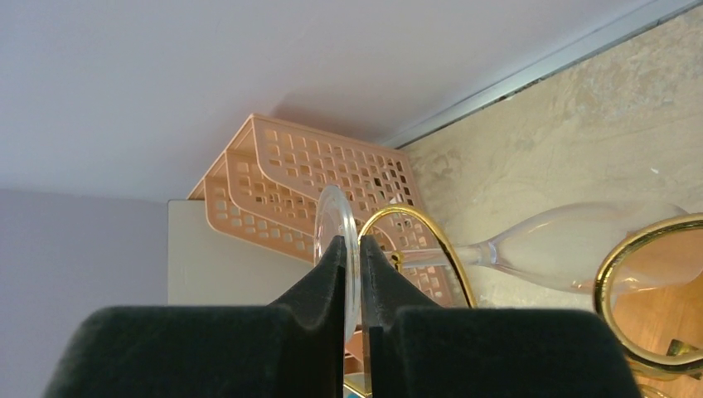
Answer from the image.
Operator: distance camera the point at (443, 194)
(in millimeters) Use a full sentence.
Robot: The point at (443, 194) lies at roughly 538 mm from the camera.
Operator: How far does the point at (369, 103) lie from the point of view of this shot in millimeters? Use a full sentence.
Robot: The depth at the point at (369, 103) is 496 mm.
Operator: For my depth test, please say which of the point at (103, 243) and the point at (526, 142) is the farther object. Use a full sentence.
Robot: From the camera's viewpoint, the farther of the point at (103, 243) and the point at (526, 142) is the point at (103, 243).
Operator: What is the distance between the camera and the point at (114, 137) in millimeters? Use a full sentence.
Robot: The range from the camera to the point at (114, 137) is 500 mm.
